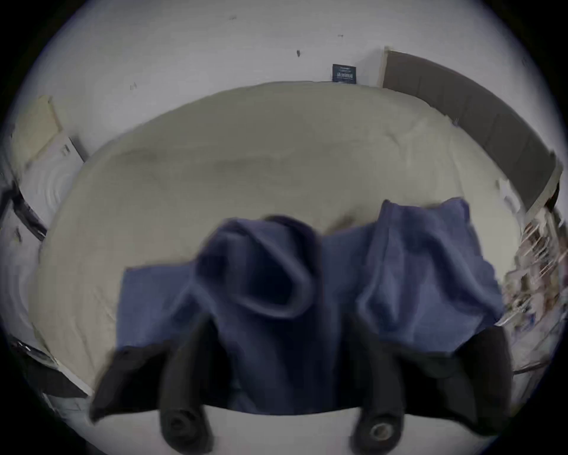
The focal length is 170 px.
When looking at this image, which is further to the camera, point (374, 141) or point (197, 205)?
point (374, 141)

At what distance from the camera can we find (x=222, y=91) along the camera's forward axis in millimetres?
698

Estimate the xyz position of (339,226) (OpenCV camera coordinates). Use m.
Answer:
(0.054, -0.002, 0.159)

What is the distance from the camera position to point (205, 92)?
0.68 m

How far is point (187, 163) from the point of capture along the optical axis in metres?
0.23

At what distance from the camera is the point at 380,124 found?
30.9cm

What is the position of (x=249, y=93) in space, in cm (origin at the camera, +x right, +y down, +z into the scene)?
(-14.4, -55.7, 54.0)

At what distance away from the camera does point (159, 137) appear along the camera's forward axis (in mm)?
334

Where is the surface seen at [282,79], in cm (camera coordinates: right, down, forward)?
(-1.1, -87.0, 73.1)

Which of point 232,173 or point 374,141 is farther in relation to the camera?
point 374,141

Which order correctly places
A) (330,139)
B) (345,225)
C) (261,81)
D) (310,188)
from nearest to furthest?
(345,225)
(310,188)
(330,139)
(261,81)

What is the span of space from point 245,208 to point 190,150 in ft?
0.64

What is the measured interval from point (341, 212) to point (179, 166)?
0.828ft

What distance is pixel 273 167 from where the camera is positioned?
0.688ft

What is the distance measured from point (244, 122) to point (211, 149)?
0.393 feet

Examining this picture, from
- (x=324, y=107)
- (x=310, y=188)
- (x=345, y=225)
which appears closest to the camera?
(x=345, y=225)

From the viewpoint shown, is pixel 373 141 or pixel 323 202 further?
pixel 373 141

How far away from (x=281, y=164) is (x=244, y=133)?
0.13 meters

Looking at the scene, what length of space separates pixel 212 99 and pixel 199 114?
280 mm

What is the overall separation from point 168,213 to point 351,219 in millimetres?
211

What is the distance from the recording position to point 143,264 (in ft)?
0.45

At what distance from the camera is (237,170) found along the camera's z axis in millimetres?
210

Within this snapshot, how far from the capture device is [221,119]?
0.34 metres
